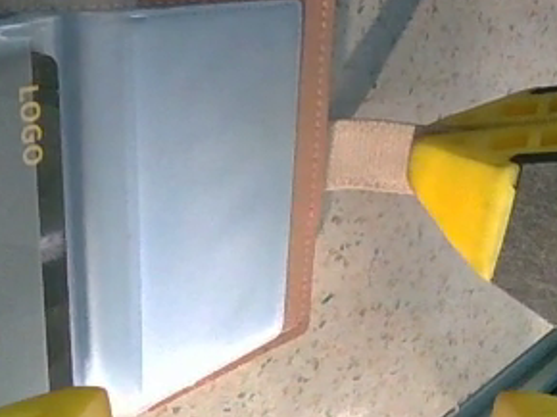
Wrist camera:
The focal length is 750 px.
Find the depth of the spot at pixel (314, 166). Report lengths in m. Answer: It's about 0.211 metres away.
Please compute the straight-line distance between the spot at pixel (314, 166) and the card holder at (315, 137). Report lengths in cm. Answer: Straight line: 0.8 centimetres.
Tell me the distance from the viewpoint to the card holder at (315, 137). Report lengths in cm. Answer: Maybe 20.8 centimetres.
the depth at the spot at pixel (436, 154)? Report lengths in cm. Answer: I'd say 19.8 centimetres.
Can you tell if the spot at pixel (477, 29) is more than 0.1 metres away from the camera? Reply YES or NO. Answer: YES
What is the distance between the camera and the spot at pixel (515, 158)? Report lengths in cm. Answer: Looks like 18.2 centimetres.
